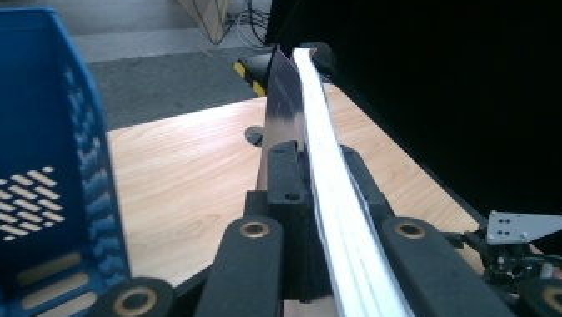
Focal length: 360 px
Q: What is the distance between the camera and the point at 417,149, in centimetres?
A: 149.5 centimetres
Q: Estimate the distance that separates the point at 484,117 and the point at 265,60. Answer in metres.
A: 1.035 metres
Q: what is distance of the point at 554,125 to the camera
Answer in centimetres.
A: 106.3 centimetres
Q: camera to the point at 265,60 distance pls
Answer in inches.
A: 72.0 inches
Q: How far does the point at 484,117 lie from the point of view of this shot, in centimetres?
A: 123.3 centimetres
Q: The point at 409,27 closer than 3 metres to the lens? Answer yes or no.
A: yes
